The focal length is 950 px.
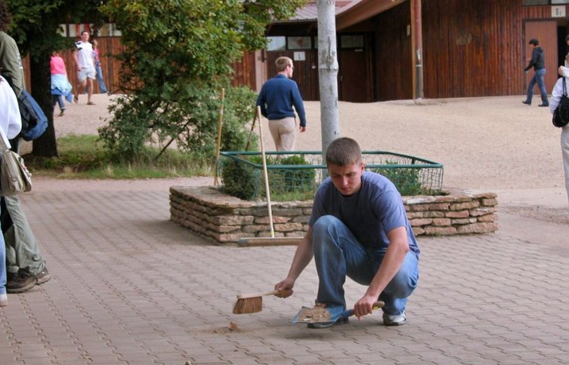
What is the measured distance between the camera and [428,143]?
18.7m

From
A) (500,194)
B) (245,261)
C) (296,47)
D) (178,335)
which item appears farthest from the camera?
(296,47)

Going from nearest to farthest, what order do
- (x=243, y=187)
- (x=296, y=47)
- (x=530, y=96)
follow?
(x=243, y=187), (x=530, y=96), (x=296, y=47)

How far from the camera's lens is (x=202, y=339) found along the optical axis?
5.46 meters

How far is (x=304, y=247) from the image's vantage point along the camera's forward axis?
5546 millimetres

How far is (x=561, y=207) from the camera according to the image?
11.7 meters

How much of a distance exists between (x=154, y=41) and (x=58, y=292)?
8.56 metres

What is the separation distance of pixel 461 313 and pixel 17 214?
3.19m

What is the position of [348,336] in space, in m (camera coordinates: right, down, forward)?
(0.37, 0.89, 5.49)

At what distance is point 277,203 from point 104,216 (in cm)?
300

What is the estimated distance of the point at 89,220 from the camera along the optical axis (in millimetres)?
10948

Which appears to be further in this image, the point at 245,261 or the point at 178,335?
the point at 245,261

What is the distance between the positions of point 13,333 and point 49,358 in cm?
70

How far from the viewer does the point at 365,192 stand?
5359 millimetres

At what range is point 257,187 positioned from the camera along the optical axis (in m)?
9.42

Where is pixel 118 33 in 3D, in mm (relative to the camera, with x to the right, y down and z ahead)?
(-5158, -4614, 29485)

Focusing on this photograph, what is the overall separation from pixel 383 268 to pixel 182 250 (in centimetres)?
402

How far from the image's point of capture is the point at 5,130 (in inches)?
251

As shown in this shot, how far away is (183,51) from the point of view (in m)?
14.7

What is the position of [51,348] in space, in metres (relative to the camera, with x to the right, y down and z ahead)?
(-1.31, 0.93, 5.32)

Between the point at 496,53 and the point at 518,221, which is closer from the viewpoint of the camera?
the point at 518,221

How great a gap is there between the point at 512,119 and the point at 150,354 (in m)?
17.4

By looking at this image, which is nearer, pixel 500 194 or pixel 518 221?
pixel 518 221
